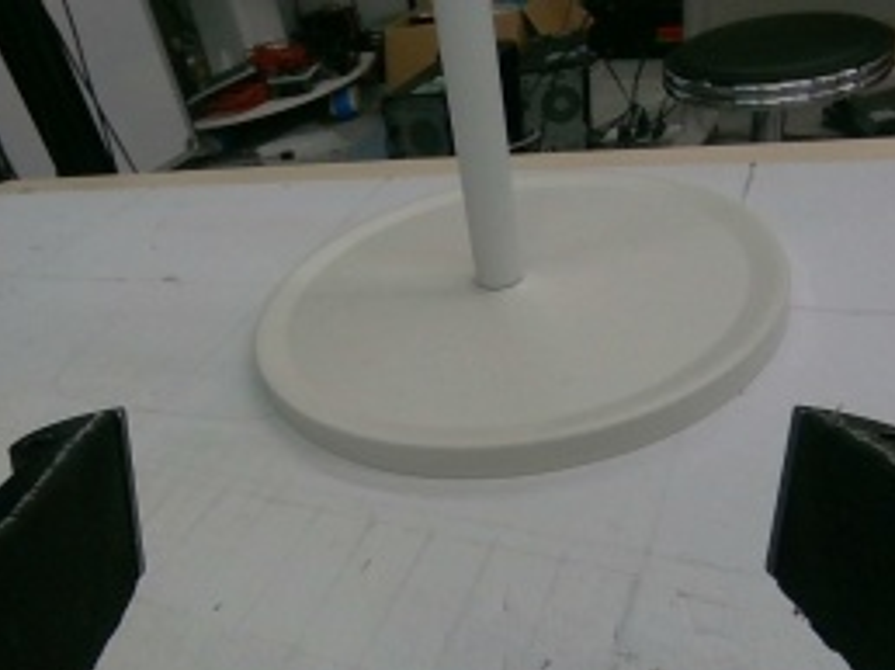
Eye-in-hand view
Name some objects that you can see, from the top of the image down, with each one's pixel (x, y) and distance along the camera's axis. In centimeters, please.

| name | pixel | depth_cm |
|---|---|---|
| black round stool | [768, 64] | 107.0 |
| white round stand | [640, 307] | 26.8 |

